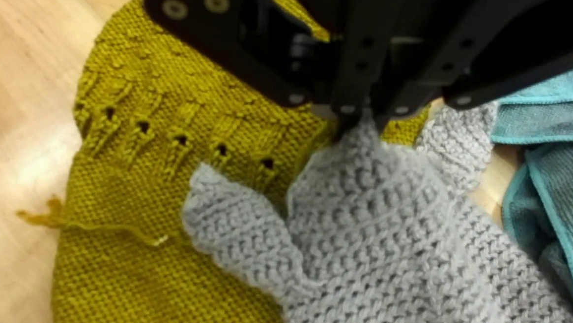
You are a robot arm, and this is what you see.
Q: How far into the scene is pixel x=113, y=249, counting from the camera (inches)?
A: about 6.3 in
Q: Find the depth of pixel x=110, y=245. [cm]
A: about 16.2 cm
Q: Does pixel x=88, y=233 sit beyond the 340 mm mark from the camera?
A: no
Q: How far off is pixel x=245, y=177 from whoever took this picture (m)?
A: about 0.168 m
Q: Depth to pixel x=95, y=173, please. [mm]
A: about 167 mm
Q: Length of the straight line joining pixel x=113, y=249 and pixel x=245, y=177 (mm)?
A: about 68 mm
